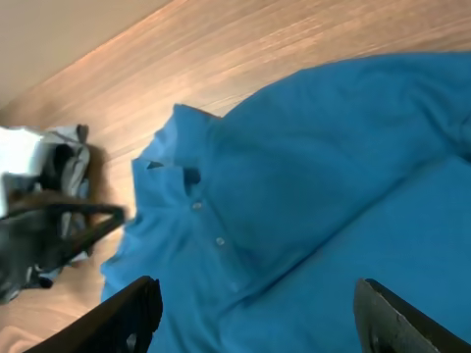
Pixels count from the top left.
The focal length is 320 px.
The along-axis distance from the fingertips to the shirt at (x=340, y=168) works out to 25.2 cm.
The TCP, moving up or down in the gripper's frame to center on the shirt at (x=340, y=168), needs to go 6.7 cm down.
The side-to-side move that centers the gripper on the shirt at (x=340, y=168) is 9.0 cm to the right.
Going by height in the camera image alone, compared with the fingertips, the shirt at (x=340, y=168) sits higher.
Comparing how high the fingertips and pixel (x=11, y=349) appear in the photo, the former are higher.
